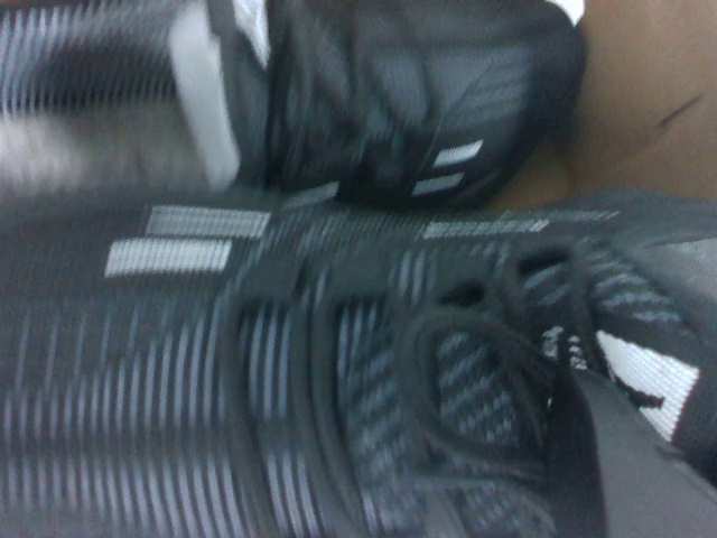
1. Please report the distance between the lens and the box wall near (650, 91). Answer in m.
approx. 0.286 metres
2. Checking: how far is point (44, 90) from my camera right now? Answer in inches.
approx. 9.9 inches
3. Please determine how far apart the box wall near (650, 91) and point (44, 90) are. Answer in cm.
approx. 24.0 centimetres
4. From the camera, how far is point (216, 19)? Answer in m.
approx. 0.184 metres
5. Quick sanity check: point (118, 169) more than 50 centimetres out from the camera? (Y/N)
N
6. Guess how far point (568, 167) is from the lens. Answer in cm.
approx. 33.4 centimetres
